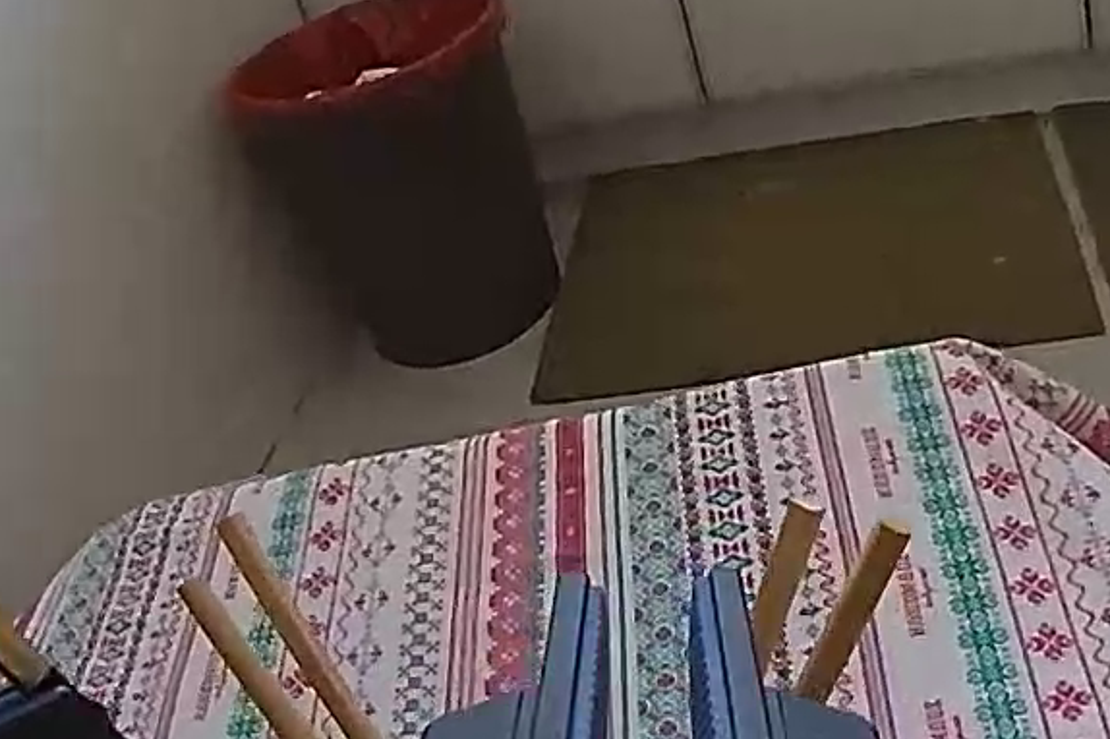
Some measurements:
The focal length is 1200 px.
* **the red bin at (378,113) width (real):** 0.225 m
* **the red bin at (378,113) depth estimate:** 0.946 m
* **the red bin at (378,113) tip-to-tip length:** 0.369 m
